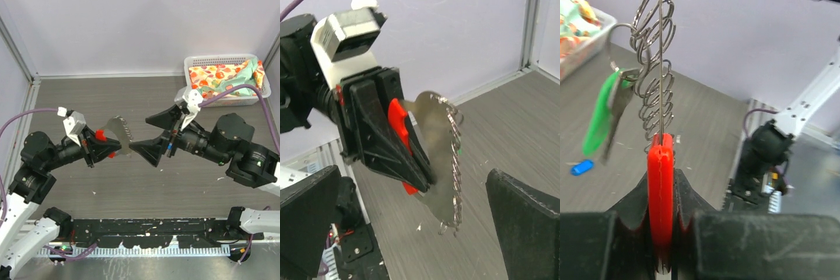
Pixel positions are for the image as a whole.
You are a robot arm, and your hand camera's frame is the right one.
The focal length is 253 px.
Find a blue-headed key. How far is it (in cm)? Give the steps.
Pixel: (582, 167)
Opposite edges: (570, 173), (593, 162)
Apparent size = sqrt((593 - 570)^2 + (173 - 162)^2) = 25 px
Actual size ≈ 4.9 cm
Depth = focal length * actual size / apparent size = 253 * 4.9 / 25 = 49.6 cm
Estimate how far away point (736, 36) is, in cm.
73.0
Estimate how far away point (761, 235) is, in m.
0.033
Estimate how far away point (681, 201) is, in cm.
9.1
